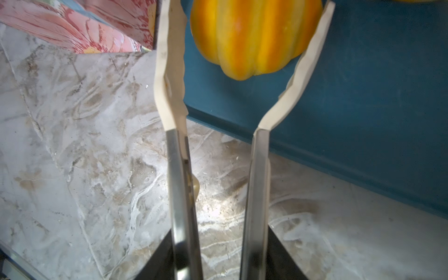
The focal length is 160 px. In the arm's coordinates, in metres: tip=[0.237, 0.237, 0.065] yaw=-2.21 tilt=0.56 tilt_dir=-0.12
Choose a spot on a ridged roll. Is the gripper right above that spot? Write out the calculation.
Ridged roll: pixel (252, 43)
Going straight down, the gripper lands at: (235, 198)
Offset right in the picture ≈ 0.019 m
Offset up in the picture ≈ 0.103 m
Picture right, in the arm's axes = (cos(yaw), sin(yaw)) = (cos(-2.21), sin(-2.21)) = (-0.597, -0.803)
Picture up, in the arm's axes = (-sin(yaw), cos(yaw)) = (0.803, -0.597)
Move = offset right × picture right + offset up × picture up = 0.019 × (-0.597, -0.803) + 0.103 × (0.803, -0.597) = (0.071, -0.077) m
New position = tip + move = (0.237, 0.237) + (0.071, -0.077) = (0.308, 0.160) m
Length of the move = √(0.071² + (-0.077)²) = 0.105 m
Lined up (within 0.02 m)? 0.105 ≥ 0.02, so no
